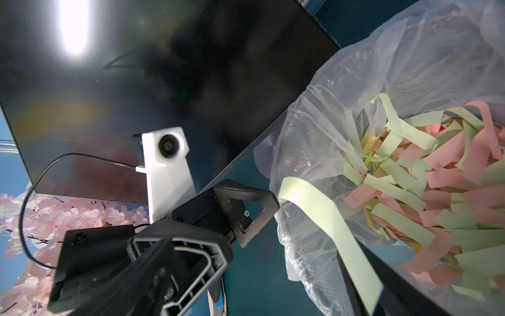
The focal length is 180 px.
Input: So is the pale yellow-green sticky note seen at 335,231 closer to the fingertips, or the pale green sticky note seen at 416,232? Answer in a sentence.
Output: The pale yellow-green sticky note is closer.
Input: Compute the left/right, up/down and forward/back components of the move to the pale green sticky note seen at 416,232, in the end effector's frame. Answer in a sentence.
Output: Shift 8.6 inches right, 4.3 inches down and 4.1 inches forward.
